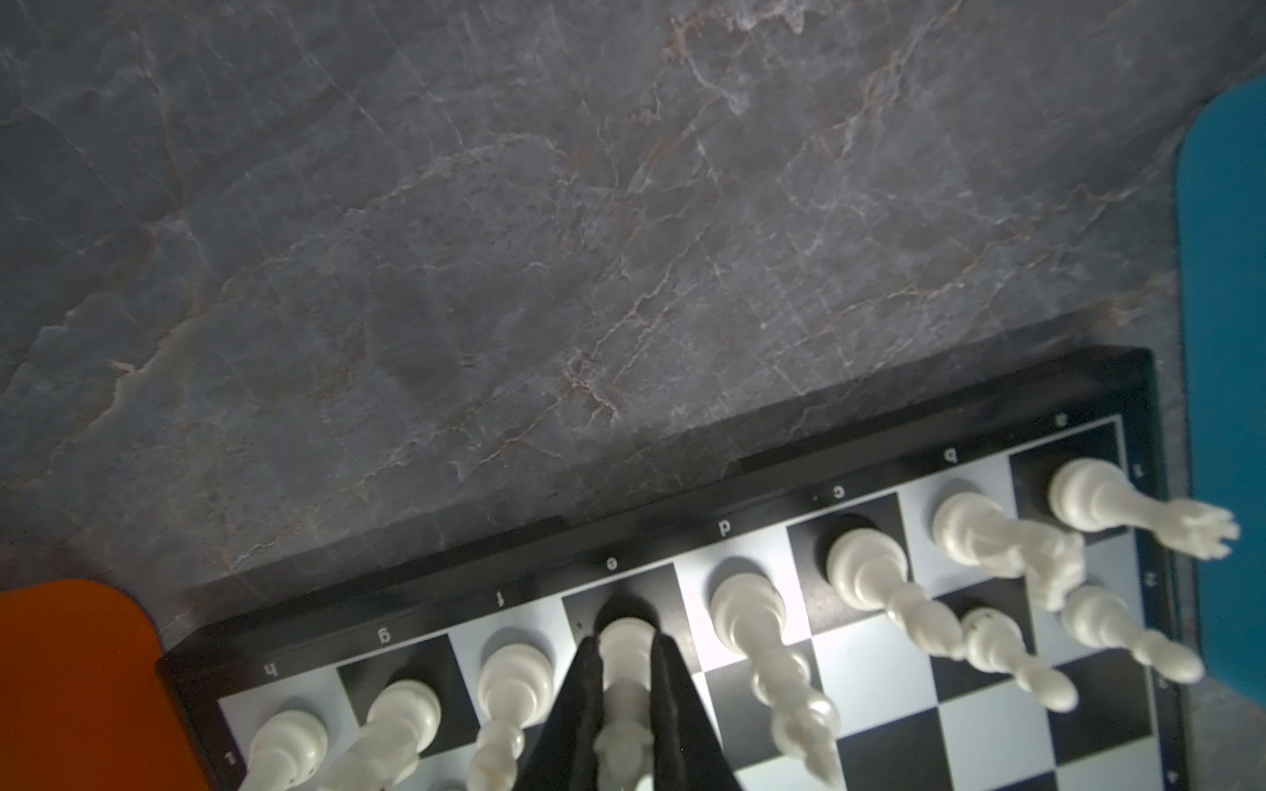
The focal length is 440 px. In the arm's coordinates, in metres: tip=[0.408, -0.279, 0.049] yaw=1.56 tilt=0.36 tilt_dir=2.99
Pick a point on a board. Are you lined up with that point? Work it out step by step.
Board: pixel (943, 726)
Where the gripper would land: (625, 659)
Offset right in the picture: about 0.094 m
Offset up in the picture: about -0.041 m
Picture right, in the arm's axes = (cos(yaw), sin(yaw)) = (cos(1.56), sin(1.56)) = (0.011, 1.000)
Picture up, in the arm's axes = (-sin(yaw), cos(yaw)) = (-1.000, 0.011)
Move = offset right * picture right + offset up * picture up = 0.094 * (0.011, 1.000) + (-0.041) * (-1.000, 0.011) = (0.042, 0.094) m
New position = tip + move = (0.408, -0.279) + (0.042, 0.094) = (0.450, -0.185) m
Distance to move = sqrt(0.042^2 + 0.094^2) = 0.103 m
Lined up (within 0.02 m)? 0.103 >= 0.02, so no
